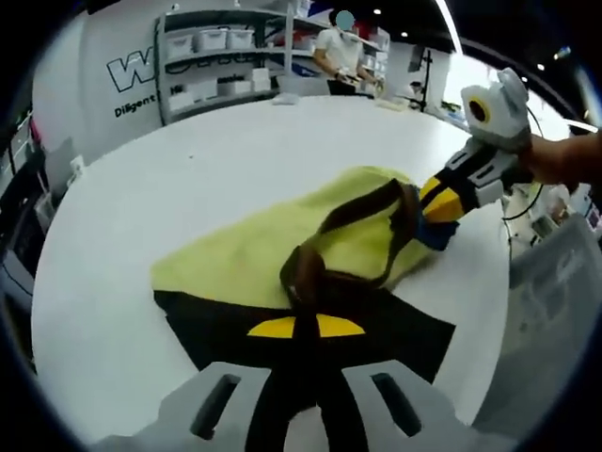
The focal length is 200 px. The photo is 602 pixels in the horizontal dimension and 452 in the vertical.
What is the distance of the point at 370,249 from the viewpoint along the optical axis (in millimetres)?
186

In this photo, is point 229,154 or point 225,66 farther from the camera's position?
point 225,66

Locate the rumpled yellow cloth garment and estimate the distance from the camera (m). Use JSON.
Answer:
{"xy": [273, 249], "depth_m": 0.187}

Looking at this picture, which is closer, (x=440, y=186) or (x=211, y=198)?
(x=440, y=186)

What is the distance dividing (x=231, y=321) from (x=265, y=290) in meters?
0.039

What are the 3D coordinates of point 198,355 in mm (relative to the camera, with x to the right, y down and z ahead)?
(-77, 94, 108)

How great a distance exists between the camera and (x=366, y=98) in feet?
4.843

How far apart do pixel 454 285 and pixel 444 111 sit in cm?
371.6

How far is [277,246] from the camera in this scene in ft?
0.622

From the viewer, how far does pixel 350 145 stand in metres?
0.427

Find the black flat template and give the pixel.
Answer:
(376, 334)

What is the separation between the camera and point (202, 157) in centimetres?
36.1

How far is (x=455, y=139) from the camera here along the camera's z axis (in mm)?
735

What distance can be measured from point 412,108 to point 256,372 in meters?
2.149

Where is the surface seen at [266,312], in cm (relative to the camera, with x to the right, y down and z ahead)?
(-3.0, 6.7, 14.3)

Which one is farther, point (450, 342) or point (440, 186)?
point (440, 186)

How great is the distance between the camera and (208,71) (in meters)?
1.727

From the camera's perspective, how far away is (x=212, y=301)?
0.469ft

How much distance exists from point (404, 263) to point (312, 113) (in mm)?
700
